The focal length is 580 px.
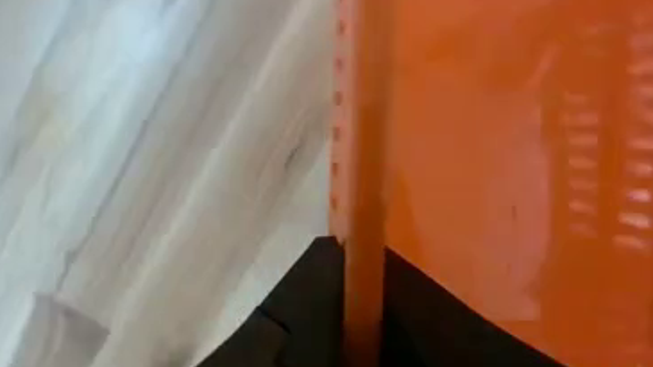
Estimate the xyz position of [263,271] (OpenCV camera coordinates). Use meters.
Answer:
(-0.032, 0.044, 0.295)

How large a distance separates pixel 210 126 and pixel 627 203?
7.26 inches

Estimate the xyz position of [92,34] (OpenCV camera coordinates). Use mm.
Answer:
(-108, -68, 256)

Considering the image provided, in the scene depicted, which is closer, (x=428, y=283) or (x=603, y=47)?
(x=428, y=283)

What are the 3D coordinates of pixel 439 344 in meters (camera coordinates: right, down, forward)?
(0.013, 0.018, 0.067)

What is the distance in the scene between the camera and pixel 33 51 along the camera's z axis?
256 mm

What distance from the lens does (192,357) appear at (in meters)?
0.308

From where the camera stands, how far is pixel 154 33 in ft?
0.847

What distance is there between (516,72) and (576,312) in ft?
0.332

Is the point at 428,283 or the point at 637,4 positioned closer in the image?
the point at 428,283

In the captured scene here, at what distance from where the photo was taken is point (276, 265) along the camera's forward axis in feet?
0.967

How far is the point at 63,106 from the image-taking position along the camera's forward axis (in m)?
0.265

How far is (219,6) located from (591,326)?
210mm

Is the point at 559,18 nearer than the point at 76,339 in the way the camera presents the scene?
Yes

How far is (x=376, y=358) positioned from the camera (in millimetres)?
82

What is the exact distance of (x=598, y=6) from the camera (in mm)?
234

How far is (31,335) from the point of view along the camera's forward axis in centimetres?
29.9

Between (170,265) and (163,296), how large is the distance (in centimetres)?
1.8

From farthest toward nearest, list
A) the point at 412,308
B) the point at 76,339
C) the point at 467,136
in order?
1. the point at 76,339
2. the point at 467,136
3. the point at 412,308

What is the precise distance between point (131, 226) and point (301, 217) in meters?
0.085

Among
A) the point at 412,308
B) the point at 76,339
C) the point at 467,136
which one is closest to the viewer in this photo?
the point at 412,308

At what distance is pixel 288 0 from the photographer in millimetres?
259

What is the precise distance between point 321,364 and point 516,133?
0.626ft
